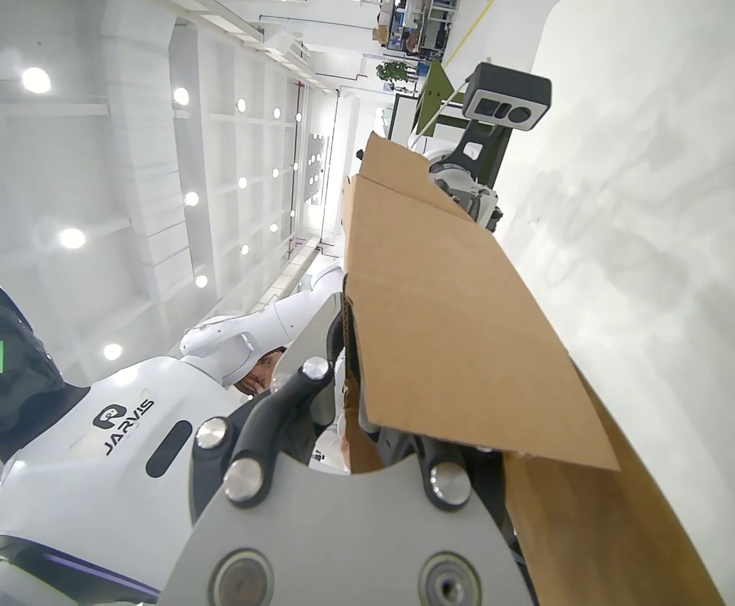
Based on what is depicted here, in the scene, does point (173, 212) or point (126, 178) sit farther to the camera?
point (173, 212)

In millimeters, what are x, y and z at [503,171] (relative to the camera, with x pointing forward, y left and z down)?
(533, -278, -228)

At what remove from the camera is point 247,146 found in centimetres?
481.9

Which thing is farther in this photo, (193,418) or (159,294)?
(159,294)

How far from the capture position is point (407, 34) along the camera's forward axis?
3749 millimetres

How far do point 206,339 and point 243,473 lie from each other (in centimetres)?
54.0

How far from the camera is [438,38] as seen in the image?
3711 mm

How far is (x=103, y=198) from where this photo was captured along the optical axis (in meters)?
3.02

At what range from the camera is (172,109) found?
349.5 centimetres

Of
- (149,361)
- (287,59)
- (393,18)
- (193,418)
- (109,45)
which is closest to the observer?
(193,418)

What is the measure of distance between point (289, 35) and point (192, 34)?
1.31m

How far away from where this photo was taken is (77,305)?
113.83 inches

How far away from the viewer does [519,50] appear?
5.552 feet

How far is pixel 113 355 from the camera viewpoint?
3280mm

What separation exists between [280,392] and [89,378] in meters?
4.51

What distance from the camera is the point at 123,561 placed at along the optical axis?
0.777 feet

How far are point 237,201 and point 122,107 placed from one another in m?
2.05

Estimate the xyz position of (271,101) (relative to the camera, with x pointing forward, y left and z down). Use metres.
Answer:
(5.164, 1.754, -3.582)

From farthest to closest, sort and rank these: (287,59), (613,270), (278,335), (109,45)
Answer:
(287,59)
(109,45)
(278,335)
(613,270)

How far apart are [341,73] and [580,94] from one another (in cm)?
617.7

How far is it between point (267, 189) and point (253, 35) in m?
2.58

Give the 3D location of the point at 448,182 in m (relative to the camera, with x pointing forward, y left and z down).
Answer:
(0.280, -0.088, -0.107)
